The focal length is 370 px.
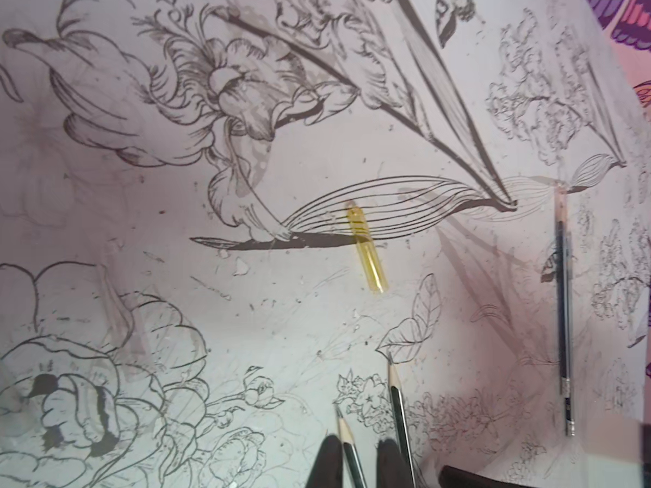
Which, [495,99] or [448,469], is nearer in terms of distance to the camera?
[448,469]

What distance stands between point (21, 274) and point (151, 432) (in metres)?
0.069

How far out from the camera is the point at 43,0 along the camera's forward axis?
0.134 m

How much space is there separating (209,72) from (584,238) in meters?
0.431

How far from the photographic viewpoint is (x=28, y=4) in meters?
0.132

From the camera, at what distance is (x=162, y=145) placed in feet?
0.501

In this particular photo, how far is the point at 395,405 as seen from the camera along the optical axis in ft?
0.716

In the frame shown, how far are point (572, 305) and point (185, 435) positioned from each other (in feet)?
1.308

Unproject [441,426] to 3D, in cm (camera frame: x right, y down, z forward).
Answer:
(8.1, 11.9, 24.5)

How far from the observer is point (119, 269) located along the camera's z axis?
143mm

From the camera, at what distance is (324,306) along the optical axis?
193 millimetres

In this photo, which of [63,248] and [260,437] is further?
[260,437]

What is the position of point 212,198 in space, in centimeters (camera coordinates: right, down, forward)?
(-4.7, -1.8, 16.3)

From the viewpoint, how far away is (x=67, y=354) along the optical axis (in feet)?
0.440

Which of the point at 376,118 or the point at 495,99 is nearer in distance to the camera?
the point at 376,118

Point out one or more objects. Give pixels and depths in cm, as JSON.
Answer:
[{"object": "yellow cap", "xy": [367, 247], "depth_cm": 21.0}]

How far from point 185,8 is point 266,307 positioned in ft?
0.406

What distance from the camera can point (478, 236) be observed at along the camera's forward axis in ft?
0.904
